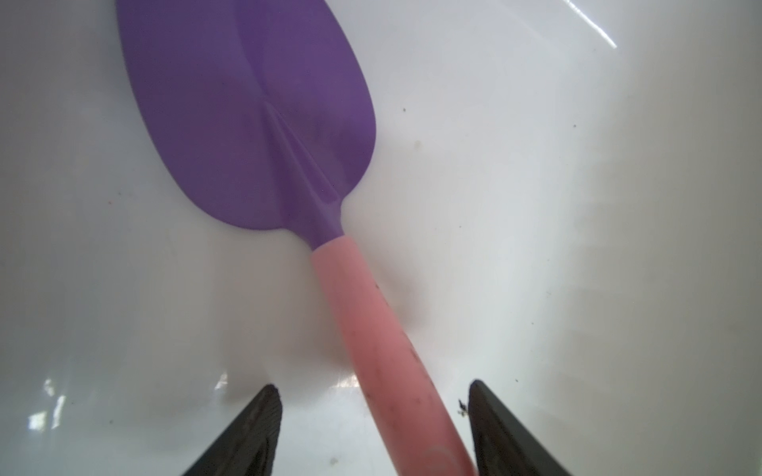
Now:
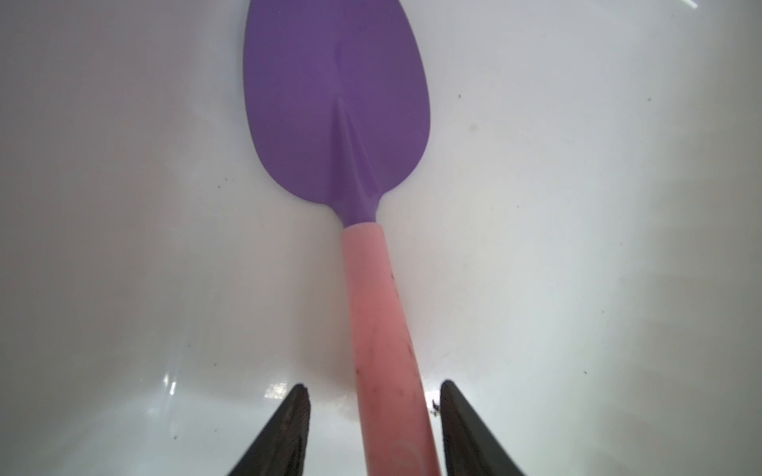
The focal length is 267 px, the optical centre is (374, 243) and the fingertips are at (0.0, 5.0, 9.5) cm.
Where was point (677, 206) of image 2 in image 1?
[595, 227]
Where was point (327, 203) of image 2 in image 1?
[283, 227]
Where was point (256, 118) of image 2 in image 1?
[166, 136]
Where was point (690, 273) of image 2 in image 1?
[605, 288]
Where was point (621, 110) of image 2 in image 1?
[552, 134]
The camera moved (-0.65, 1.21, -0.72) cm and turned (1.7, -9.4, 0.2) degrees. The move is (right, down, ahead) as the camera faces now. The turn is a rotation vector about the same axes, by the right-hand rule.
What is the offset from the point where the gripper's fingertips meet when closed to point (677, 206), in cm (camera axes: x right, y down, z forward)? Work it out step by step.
Same point in image 1: (595, 227)
Lens distortion: small
Without the rotation = (595, 227) rotated by (-1.7, 9.4, -0.2) degrees = (681, 232)
Shift in y = 232 − 206 = 26 px
Pixels from centre = 232 − 243 = -11 px
Depth = (focal length × move down − pixels from centre × move ahead) / shift = (267 × 1.21 − (-11) × (-0.72)) / 26 = (323.07 − 7.92) / 26 = 315.15 / 26 = 12.1 cm
Right of the camera = (x − centre x) × depth / focal length = (677 − 374) × 12.1 / 267 = 13.7 cm
Down from the camera = (y − centre y) × depth / focal length = (206 − 243) × 12.1 / 267 = -1.7 cm
Offset = (right, down, depth) − fingertips = (13.7, -1.7, 12.1) − (0.0, 5.0, 9.5) = (13.7, -6.7, 2.6) cm
Between the fingers? no
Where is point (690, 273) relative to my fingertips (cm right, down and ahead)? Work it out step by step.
Same point in image 1: (605, 288)
Lens distortion: small
Without the rotation = (605, 288) rotated by (-1.7, 9.4, -0.2) degrees = (697, 304)
Shift in y = 304 − 273 = 31 px
Pixels from centre = 304 − 243 = 61 px
Depth = (focal length × move down − pixels from centre × move ahead) / shift = (267 × 1.21 − 61 × (-0.72)) / 31 = (323.07 − (-43.92)) / 31 = 366.99 / 31 = 11.8 cm
Right of the camera = (x − centre x) × depth / focal length = (690 − 374) × 11.8 / 267 = 14.0 cm
Down from the camera = (y − centre y) × depth / focal length = (273 − 243) × 11.8 / 267 = 1.3 cm
Offset = (right, down, depth) − fingertips = (14.0, 1.3, 11.8) − (0.0, 5.0, 9.5) = (14.0, -3.7, 2.3) cm
Between the fingers? no
